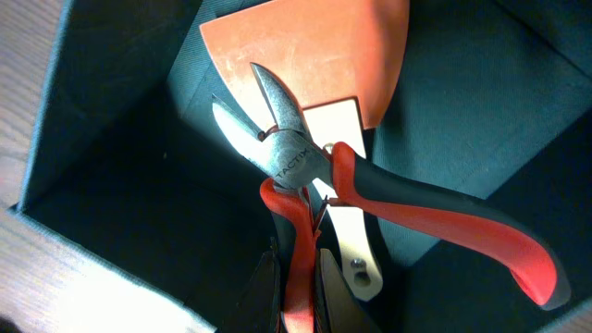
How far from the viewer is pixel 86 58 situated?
10.5 cm

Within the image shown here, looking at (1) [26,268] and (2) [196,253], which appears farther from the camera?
(1) [26,268]

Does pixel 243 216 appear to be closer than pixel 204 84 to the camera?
No

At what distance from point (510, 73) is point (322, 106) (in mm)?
95

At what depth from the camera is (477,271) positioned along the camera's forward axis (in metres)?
0.15

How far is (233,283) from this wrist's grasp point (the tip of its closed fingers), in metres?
0.07

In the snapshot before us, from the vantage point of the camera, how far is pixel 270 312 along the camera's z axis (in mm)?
62

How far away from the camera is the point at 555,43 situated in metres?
0.14

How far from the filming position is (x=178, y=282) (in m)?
0.14

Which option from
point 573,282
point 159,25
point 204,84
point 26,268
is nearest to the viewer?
point 573,282

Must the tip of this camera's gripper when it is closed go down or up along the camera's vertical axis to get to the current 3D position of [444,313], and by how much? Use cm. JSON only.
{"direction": "down", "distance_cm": 4.0}

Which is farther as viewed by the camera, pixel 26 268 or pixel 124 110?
pixel 26 268

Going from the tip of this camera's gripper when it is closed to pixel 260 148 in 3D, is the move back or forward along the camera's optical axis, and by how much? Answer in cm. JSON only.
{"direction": "back", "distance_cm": 1.8}

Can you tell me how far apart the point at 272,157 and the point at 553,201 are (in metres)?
0.14

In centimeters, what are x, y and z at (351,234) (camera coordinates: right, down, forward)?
(3.5, 4.1, 17.7)

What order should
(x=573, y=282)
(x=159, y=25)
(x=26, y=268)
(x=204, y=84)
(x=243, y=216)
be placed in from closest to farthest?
1. (x=573, y=282)
2. (x=159, y=25)
3. (x=204, y=84)
4. (x=243, y=216)
5. (x=26, y=268)

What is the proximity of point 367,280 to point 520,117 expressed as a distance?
0.12 m

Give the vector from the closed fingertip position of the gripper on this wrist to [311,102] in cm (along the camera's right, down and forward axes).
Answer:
(0.9, -6.7, 5.7)

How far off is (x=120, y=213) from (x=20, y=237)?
0.16 meters

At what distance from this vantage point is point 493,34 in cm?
14.2

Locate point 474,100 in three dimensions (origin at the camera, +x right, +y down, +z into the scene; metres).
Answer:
(0.094, -0.034, 0.155)

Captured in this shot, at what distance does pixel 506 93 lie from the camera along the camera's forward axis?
15.2 cm

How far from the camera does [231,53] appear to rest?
14.8cm

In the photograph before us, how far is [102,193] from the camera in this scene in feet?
0.47

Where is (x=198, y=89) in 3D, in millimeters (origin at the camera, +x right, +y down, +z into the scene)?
(-54, -43, 170)

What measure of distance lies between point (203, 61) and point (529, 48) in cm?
16.4
